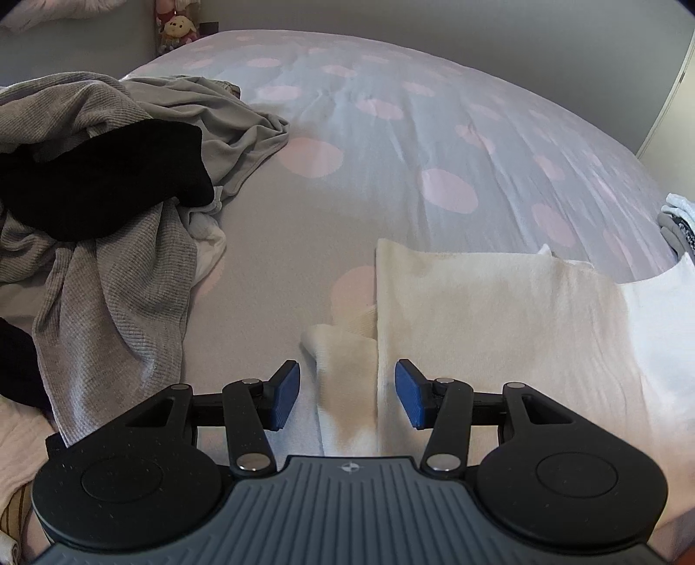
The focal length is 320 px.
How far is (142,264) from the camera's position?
162 mm

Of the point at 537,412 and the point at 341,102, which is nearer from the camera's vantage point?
the point at 537,412

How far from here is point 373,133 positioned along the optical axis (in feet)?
1.216

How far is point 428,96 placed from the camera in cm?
50.8

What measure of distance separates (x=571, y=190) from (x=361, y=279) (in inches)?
16.82

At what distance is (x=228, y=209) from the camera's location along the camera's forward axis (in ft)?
0.843

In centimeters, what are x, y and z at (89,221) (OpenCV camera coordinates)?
(-16.4, -4.3, 15.1)

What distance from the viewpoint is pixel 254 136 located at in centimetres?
30.0

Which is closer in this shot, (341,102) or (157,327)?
(157,327)

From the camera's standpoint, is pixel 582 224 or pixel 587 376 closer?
pixel 587 376

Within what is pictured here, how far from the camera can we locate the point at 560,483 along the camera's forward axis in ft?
0.140

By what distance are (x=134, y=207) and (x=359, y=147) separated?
254 mm

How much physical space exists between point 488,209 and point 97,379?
0.370 m

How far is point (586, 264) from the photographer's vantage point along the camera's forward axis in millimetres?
295

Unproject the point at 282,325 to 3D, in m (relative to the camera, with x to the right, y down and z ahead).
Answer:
(-0.044, 0.024, 0.205)

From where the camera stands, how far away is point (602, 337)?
0.790ft

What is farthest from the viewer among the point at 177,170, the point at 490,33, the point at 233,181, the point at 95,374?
the point at 490,33

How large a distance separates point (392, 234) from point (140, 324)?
0.205 meters

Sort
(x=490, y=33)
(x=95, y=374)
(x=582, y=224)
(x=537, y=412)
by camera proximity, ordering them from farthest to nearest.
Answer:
(x=490, y=33), (x=582, y=224), (x=95, y=374), (x=537, y=412)

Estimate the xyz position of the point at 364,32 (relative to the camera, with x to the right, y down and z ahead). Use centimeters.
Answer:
(8.3, -142.1, 137.5)

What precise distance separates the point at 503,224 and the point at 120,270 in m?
0.343

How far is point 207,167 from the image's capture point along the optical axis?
0.253 m

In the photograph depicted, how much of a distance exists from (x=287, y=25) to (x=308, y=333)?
6.425ft
